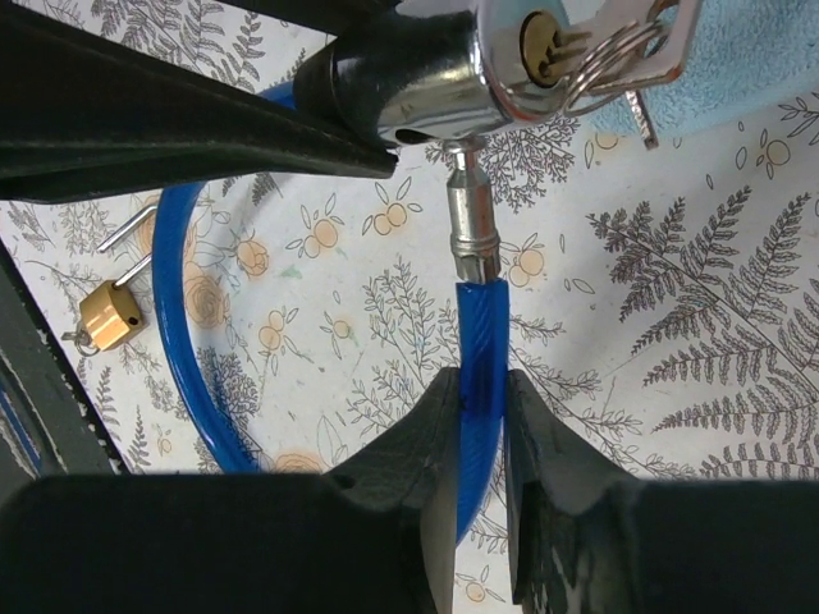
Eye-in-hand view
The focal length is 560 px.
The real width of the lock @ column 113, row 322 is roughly 3.1cm.
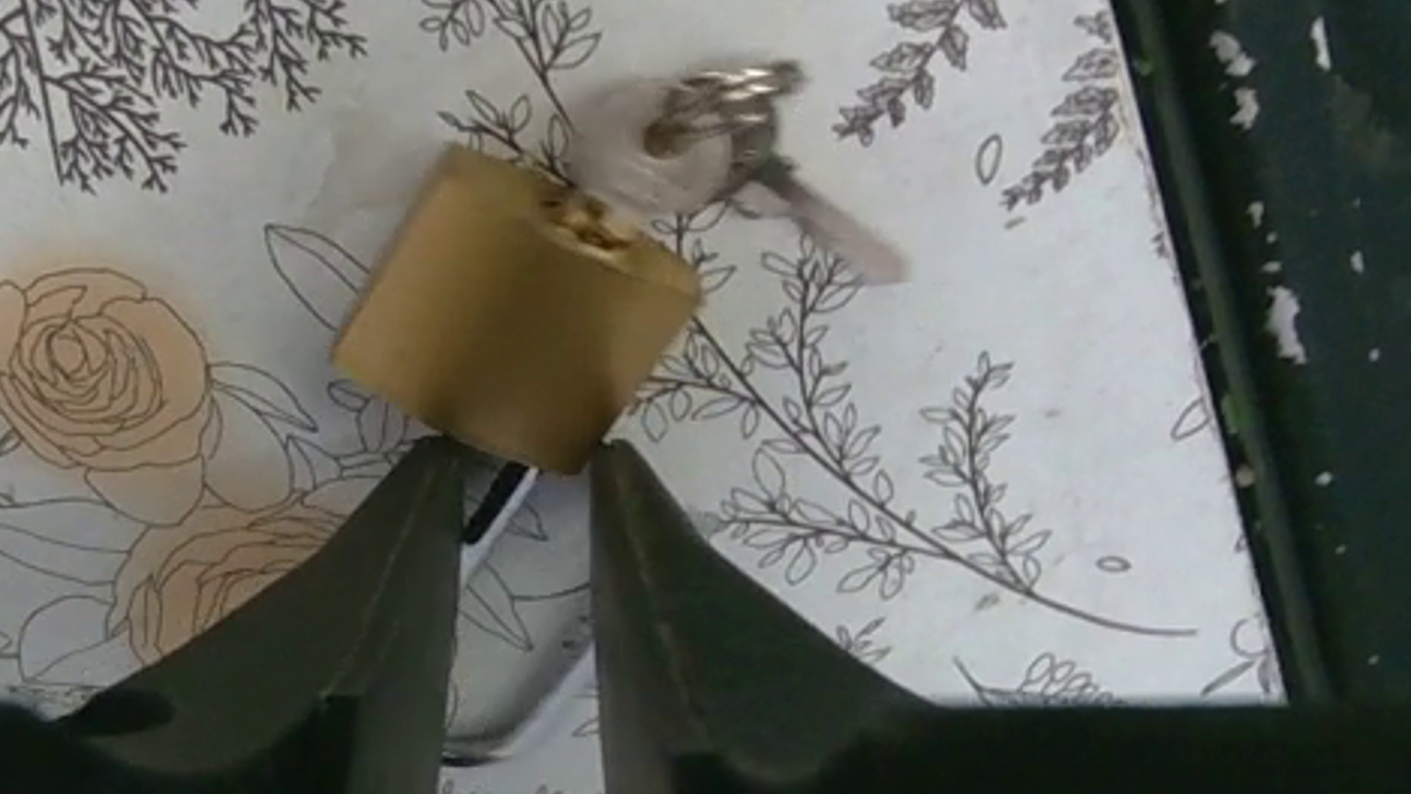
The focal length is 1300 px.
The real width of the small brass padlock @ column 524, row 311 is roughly 2.9cm.
